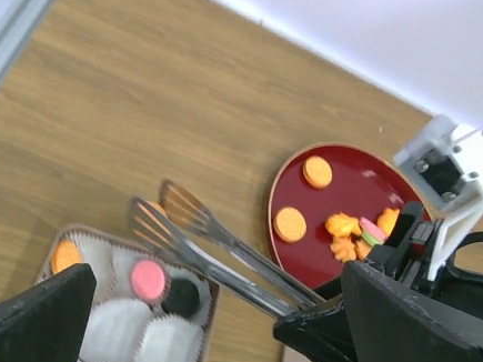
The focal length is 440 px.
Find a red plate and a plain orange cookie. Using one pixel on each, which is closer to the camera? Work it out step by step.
Red plate: at (364, 188), depth: about 68.1 cm
Plain orange cookie: at (290, 223), depth: about 58.9 cm
Depths: 58.9 < 68.1
Closer to the camera: plain orange cookie
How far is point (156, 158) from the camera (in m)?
0.56
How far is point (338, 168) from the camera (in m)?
0.67
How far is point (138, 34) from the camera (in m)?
0.63
